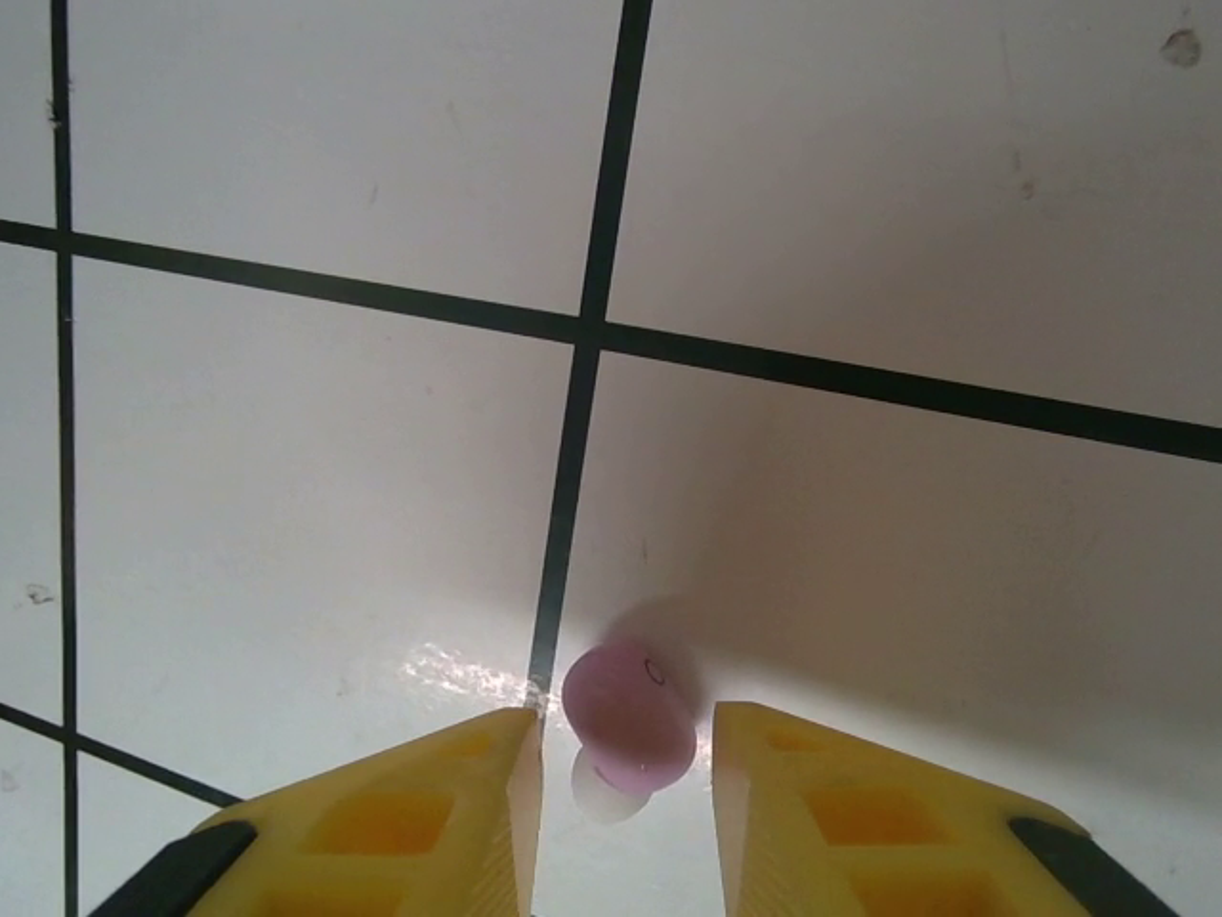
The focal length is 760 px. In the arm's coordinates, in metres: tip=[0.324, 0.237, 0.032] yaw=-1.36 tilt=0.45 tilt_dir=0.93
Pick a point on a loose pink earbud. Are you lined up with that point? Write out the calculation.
Loose pink earbud: pixel (627, 698)
Spot straight below the gripper: (657, 696)
Gap right in the image ≈ -0.004 m
Gap up in the image ≈ 0.000 m
Image right, in the arm's axes = (cos(yaw), sin(yaw)) = (cos(-1.36), sin(-1.36)) = (0.209, -0.978)
Image up, in the arm's axes = (-sin(yaw), cos(yaw)) = (0.978, 0.209)
Move = gap right × image right + gap up × image up = -0.004 × (0.209, -0.978) + 0.000 × (0.978, 0.209) = (-0.001, 0.004) m
Goal = tip + move = (0.324, 0.237) + (-0.001, 0.004) = (0.323, 0.241) m
Length of the move = √((-0.001)² + 0.004²) = 0.004 m
Lined up (within 0.02 m)? 0.004 < 0.02, so yes
